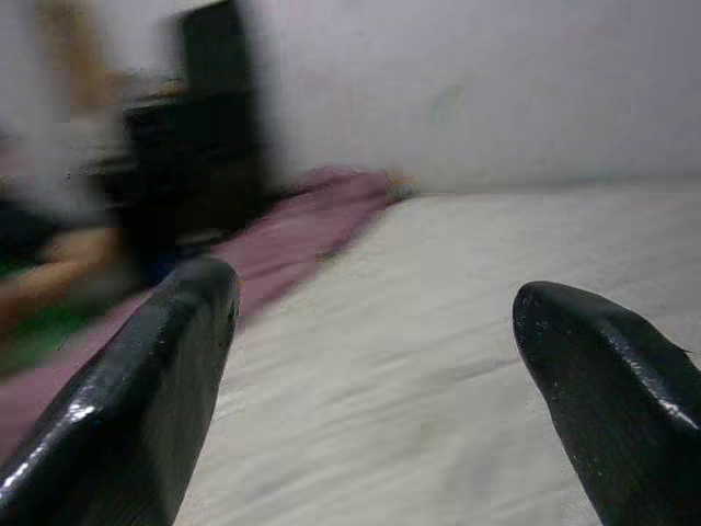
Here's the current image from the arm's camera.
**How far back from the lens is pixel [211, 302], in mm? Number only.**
85

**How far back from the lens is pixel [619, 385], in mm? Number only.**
68

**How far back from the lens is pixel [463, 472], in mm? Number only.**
483

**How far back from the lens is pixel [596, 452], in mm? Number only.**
74

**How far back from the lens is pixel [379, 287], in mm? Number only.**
958

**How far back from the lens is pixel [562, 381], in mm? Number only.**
85

